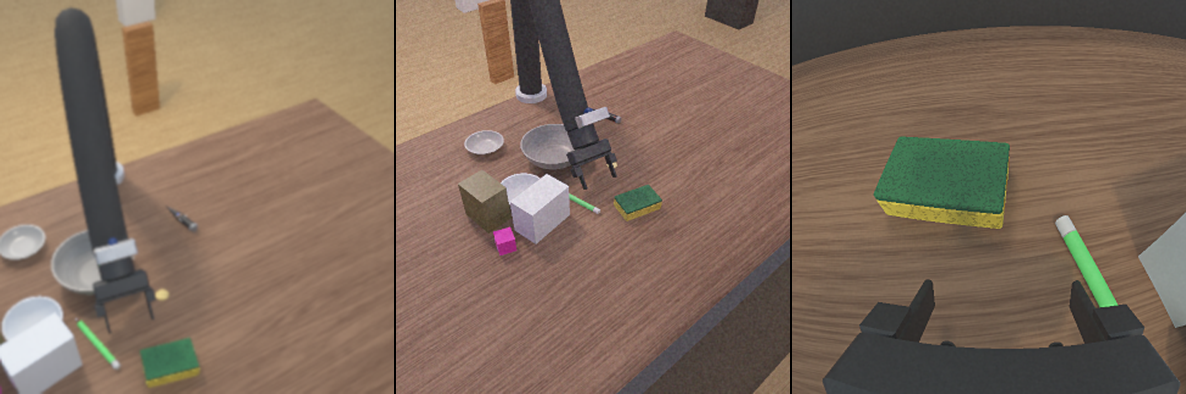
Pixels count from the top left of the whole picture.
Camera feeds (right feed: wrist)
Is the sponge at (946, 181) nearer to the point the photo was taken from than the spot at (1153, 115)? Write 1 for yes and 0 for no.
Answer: 1
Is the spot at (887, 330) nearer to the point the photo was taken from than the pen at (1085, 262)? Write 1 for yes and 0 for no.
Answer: 1
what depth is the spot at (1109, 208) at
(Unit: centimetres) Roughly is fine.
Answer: 19 centimetres, roughly.
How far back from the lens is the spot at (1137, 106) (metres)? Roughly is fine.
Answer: It's about 0.25 metres away.
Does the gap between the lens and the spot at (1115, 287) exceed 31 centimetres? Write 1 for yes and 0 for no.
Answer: 0
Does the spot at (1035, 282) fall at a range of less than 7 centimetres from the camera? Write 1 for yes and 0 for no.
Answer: 0
